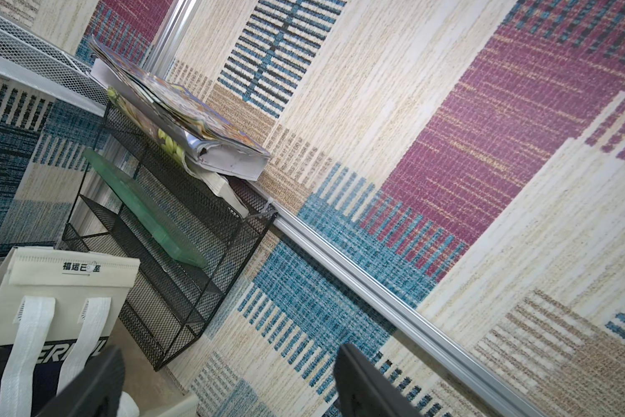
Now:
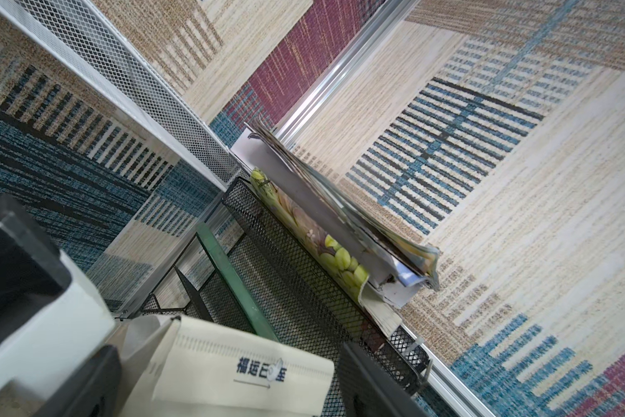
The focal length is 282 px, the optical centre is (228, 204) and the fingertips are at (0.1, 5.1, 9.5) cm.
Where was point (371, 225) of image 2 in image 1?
[168, 110]
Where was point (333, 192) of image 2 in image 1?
[146, 92]
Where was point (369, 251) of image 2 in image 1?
[175, 132]
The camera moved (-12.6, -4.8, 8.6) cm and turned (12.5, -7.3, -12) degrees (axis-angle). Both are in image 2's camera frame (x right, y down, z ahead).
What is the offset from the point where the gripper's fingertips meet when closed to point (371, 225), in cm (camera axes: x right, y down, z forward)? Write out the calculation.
Match in image 1: (168, 110)
Lens distortion: small
Corrected for the turn = (168, 110) rotated by (-12.5, 7.3, 12) degrees = (220, 169)
Disparity in x = 220 - 371 = -151 px
Pixels from centre = 220 - 228 = -8 px
Depth = (focal length · move right - pixels from centre · move ahead) / disparity = (282 · (-12.6) - (-8) · 8.6) / (-151) = (-3553.2 - (-68.8)) / (-151) = -3484.4 / (-151) = 23.1 cm
Right of the camera = (x - centre x) · depth / focal length = (371 - 228) · 23.1 / 282 = 11.7 cm
Down from the camera = (y - centre y) · depth / focal length = (225 - 204) · 23.1 / 282 = 1.7 cm
Offset = (right, down, depth) - fingertips = (11.7, 1.7, 23.1) - (0.1, 5.1, 9.5) = (11.6, -3.4, 13.6) cm
Between the fingers? no
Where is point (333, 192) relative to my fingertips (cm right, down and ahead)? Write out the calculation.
Match in image 1: (146, 92)
Lens distortion: small
Corrected for the turn = (146, 92) rotated by (-12.5, 7.3, 12) degrees = (204, 150)
Disparity in x = 204 - 333 = -129 px
Pixels from centre = 204 - 228 = -24 px
Depth = (focal length · move right - pixels from centre · move ahead) / disparity = (282 · (-12.6) - (-24) · 8.6) / (-129) = (-3553.2 - (-206.4)) / (-129) = -3346.8 / (-129) = 25.9 cm
Right of the camera = (x - centre x) · depth / focal length = (333 - 228) · 25.9 / 282 = 9.6 cm
Down from the camera = (y - centre y) · depth / focal length = (192 - 204) · 25.9 / 282 = -1.1 cm
Offset = (right, down, depth) - fingertips = (9.6, -1.1, 25.9) - (0.1, 5.1, 9.5) = (9.5, -6.2, 16.4) cm
Between the fingers? no
